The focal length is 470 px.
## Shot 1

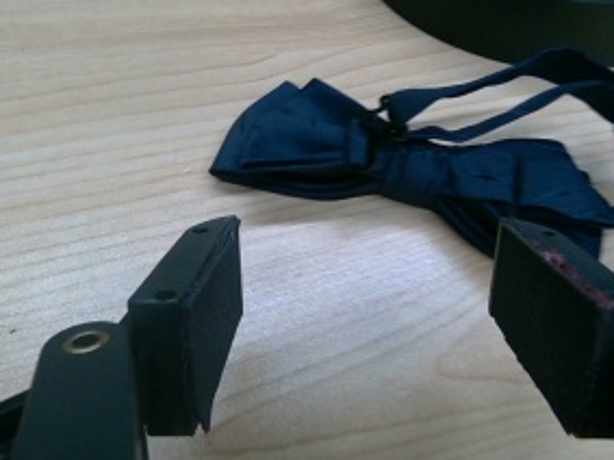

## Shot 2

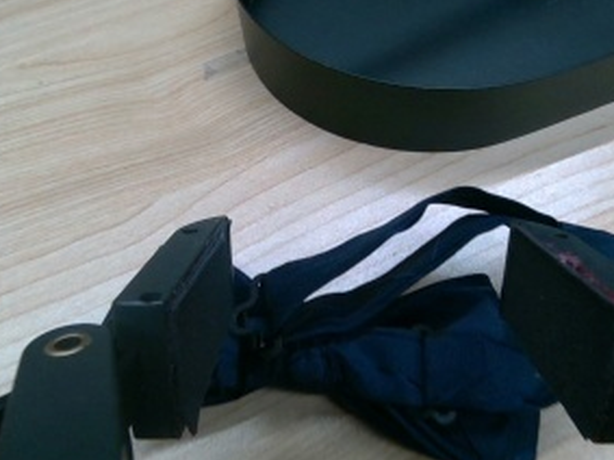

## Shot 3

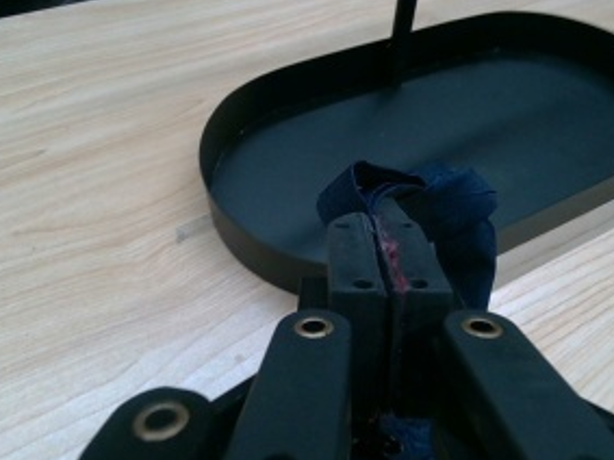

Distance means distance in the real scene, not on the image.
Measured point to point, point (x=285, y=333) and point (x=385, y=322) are 2 centimeters apart.
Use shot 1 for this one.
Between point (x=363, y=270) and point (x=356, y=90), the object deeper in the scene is point (x=356, y=90).
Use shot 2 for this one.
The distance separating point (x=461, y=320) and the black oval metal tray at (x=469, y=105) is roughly 7 centimeters.
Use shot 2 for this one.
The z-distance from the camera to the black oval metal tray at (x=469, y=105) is 15 centimeters.
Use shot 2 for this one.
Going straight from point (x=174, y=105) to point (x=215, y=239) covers 11 centimeters.
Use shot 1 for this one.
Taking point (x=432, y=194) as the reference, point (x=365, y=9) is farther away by 7 centimeters.
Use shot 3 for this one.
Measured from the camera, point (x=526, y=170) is 27 centimeters away.
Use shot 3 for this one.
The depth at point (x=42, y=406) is 18 centimeters.
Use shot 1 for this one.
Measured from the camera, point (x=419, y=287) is 13 centimeters away.
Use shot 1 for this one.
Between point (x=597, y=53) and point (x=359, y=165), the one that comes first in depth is point (x=359, y=165).
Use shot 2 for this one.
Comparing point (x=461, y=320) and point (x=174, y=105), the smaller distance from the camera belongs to point (x=461, y=320).
